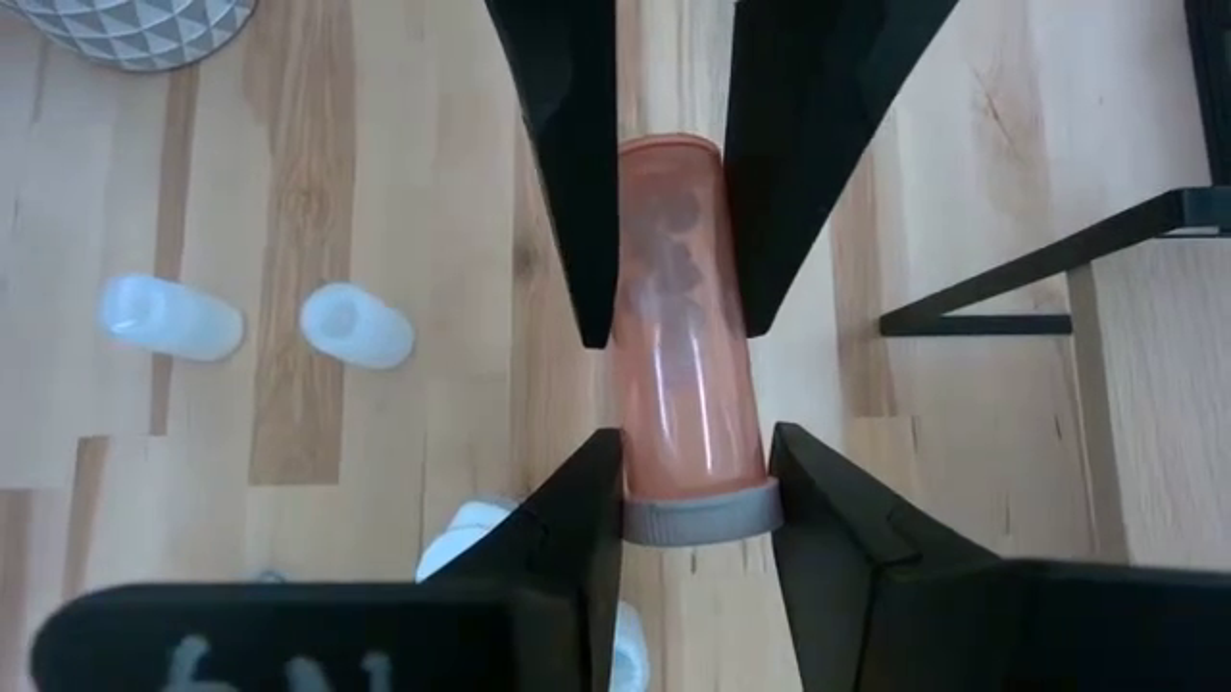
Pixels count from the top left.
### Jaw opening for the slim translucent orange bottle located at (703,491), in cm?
2 centimeters

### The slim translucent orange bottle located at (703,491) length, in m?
0.06 meters

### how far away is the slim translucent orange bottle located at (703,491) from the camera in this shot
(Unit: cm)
9 centimeters

